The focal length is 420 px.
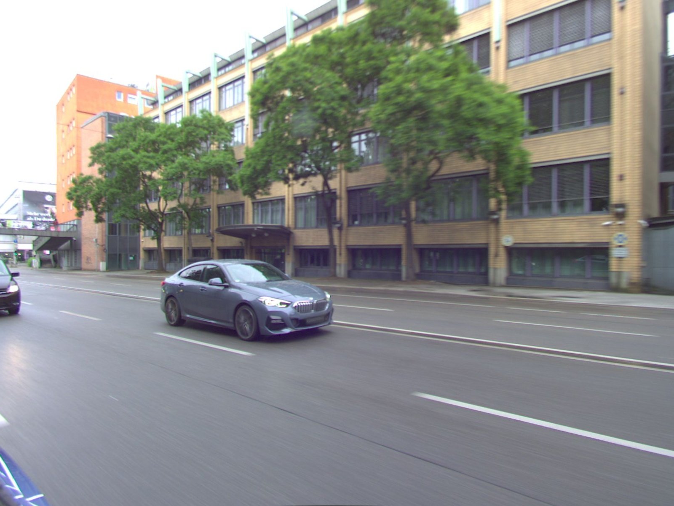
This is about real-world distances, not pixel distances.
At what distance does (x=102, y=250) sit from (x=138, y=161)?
22504mm

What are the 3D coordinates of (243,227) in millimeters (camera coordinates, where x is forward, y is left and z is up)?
(34108, 7605, 2037)

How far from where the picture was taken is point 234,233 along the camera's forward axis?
37.2 m

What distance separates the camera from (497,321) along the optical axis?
9.71m

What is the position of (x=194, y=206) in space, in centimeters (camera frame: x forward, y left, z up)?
(3762, 1280, 403)

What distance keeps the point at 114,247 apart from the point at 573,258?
167ft

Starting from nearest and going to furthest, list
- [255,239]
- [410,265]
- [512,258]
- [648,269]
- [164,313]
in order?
[164,313], [648,269], [512,258], [410,265], [255,239]

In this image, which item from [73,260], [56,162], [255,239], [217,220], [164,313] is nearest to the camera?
[164,313]

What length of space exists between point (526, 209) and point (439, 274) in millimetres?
6616

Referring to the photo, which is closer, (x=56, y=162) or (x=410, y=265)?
(x=410, y=265)

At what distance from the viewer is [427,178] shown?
18854 millimetres

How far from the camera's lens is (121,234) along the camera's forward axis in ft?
185

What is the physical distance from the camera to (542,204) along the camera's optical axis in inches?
900

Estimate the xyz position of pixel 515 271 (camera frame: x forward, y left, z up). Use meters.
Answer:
(24.51, -10.37, -1.04)

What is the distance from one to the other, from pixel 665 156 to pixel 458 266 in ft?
51.4

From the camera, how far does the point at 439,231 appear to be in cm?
2643

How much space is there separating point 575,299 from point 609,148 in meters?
9.30

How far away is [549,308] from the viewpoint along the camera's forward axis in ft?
41.4

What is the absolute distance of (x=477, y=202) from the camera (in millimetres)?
25222

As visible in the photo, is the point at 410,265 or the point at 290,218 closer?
the point at 410,265

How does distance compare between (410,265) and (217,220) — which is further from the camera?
(217,220)

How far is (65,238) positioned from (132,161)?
30.0 metres

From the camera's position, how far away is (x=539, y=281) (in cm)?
2274
